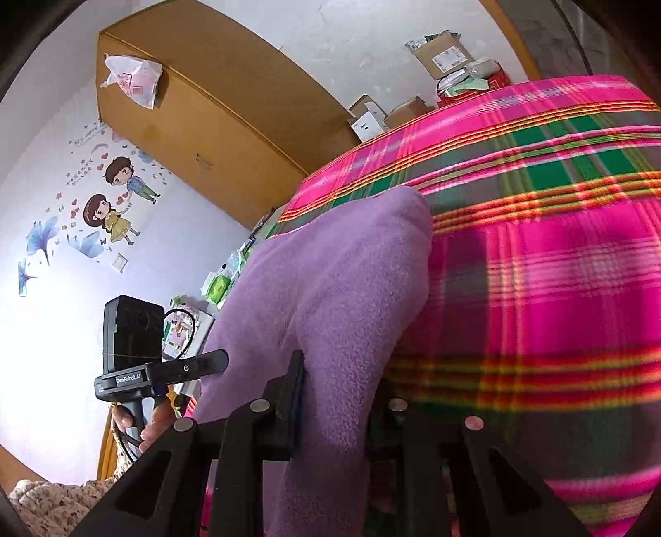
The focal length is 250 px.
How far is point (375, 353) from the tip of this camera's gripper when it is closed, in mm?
47

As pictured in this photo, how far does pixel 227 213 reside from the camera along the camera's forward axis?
1560mm

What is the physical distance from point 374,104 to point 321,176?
0.88 m

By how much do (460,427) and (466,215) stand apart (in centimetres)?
18.1

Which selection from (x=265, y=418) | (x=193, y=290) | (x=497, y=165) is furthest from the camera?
(x=193, y=290)

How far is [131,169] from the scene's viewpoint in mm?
1137

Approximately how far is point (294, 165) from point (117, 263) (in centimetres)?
120.1

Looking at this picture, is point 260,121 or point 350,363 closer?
point 350,363

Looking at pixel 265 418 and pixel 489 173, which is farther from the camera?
pixel 489 173

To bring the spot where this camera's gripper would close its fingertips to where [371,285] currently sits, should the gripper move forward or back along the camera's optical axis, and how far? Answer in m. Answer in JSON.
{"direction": "back", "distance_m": 0.027}

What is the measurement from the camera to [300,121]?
37.59 inches

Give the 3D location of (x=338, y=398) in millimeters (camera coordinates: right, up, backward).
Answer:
(4, -37, -81)

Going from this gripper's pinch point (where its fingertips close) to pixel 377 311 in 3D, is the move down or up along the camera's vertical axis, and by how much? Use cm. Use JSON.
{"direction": "up", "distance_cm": 2.8}

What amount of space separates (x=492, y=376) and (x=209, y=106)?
44.82 inches

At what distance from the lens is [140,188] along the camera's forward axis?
3.920ft

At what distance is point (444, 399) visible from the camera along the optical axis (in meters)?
0.13

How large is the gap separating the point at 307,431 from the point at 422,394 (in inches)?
3.72

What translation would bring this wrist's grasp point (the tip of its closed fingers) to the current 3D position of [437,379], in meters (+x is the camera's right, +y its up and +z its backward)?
(0.067, -0.019, -0.012)

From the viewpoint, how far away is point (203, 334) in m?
1.03

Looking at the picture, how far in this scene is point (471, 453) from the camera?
54 millimetres

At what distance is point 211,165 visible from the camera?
43.67 inches

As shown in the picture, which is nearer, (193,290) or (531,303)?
(531,303)

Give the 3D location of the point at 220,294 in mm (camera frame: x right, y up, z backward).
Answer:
(-484, -19, -1076)

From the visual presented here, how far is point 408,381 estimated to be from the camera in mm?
156

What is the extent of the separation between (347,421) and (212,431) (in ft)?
0.15

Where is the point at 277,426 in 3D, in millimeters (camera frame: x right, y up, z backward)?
(-16, -44, -73)

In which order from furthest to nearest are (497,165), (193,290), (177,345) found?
(193,290)
(177,345)
(497,165)
